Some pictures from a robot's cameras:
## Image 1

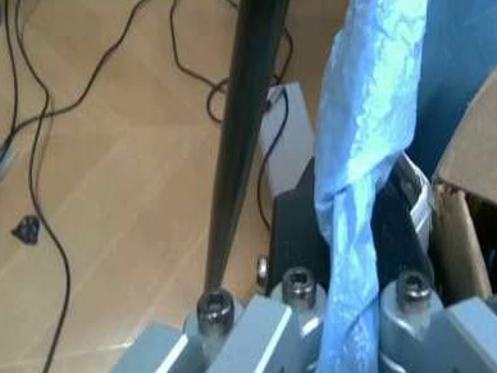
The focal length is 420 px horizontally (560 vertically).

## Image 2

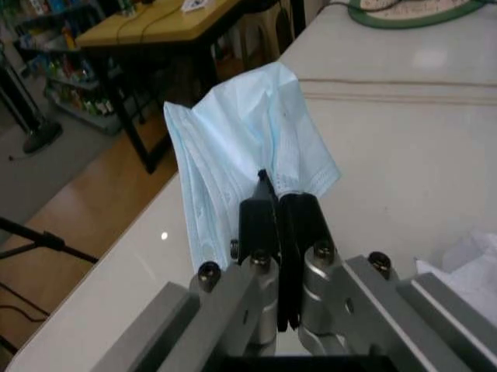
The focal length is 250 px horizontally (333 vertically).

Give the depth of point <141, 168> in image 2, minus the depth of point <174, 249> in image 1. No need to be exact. 96 centimeters
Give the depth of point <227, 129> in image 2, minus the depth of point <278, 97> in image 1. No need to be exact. -92 centimeters
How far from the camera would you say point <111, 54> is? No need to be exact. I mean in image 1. ~105 centimeters
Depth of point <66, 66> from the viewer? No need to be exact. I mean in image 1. ~104 centimeters
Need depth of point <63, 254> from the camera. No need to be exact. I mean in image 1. ~88 centimeters
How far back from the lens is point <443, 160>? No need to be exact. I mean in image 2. ~23 centimeters
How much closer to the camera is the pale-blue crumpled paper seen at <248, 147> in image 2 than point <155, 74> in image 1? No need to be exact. 89 centimeters
